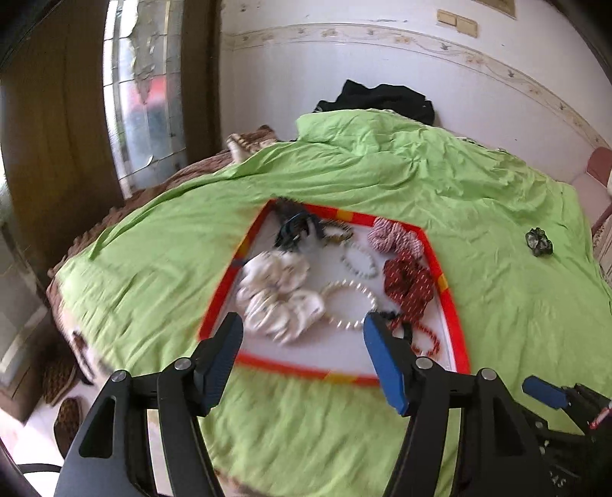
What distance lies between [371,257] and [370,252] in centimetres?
1.1

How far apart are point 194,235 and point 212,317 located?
16.1 cm

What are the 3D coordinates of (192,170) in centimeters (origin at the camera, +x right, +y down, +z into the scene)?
(-30.4, -23.0, 55.5)

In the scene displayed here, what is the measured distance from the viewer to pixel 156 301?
22.8 cm

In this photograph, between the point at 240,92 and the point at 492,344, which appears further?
the point at 240,92

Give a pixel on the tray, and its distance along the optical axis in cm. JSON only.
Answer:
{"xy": [457, 337], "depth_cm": 21.1}

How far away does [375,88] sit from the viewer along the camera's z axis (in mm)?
678

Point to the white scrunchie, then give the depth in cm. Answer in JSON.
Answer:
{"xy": [275, 294], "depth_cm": 22.5}

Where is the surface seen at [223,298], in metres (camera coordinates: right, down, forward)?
(-0.083, 0.044, 0.230)

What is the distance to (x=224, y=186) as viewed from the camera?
0.427 metres

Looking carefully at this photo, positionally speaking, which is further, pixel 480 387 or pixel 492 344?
pixel 492 344

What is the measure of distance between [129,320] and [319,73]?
104.1 centimetres

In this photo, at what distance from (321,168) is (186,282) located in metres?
0.417

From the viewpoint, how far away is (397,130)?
1.950ft

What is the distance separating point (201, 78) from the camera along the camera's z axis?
0.760 meters

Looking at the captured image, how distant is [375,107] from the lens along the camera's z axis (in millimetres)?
631

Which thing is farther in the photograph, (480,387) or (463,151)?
(463,151)

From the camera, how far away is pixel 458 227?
0.432m

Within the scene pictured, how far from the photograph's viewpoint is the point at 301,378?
18.6 centimetres
